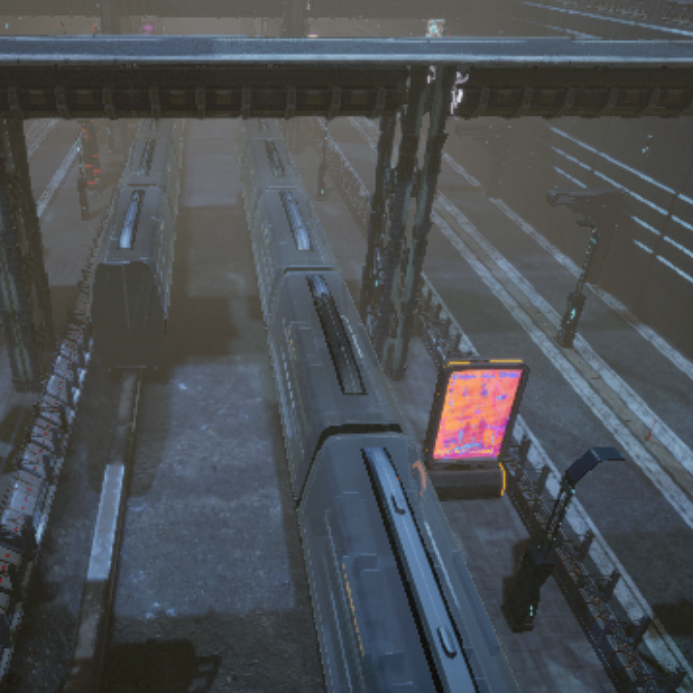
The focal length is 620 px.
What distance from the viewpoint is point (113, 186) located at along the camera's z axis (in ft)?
131

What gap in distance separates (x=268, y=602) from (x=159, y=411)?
8952 millimetres

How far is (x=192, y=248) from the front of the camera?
3558cm

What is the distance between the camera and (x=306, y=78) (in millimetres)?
17225

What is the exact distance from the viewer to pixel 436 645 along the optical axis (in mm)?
10595

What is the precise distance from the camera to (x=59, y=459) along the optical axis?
19419mm

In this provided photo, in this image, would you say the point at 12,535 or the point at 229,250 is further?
the point at 229,250

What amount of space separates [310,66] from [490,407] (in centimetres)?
1338

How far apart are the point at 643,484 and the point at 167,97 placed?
1910 centimetres

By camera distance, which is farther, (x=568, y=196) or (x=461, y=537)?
(x=568, y=196)

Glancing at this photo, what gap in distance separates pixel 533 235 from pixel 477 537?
2386 centimetres

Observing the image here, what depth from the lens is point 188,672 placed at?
15.9m

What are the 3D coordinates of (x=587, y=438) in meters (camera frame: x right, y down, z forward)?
(8.12, 3.05, 23.56)

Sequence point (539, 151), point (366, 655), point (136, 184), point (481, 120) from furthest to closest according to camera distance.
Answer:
point (481, 120)
point (539, 151)
point (136, 184)
point (366, 655)

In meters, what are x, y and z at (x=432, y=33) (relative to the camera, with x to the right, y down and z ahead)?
(7.05, -26.45, 51.77)

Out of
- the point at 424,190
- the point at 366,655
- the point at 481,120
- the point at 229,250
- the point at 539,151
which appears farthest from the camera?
the point at 481,120

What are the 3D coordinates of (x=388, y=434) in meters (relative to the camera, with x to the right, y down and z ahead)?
(0.87, 2.01, 15.18)

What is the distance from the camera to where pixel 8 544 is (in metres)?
16.0

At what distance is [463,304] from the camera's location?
30681 mm

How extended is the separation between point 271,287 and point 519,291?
501 inches

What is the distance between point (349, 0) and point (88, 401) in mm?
35398

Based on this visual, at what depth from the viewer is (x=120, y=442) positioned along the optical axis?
68.8 ft

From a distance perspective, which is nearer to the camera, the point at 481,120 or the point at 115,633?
the point at 115,633
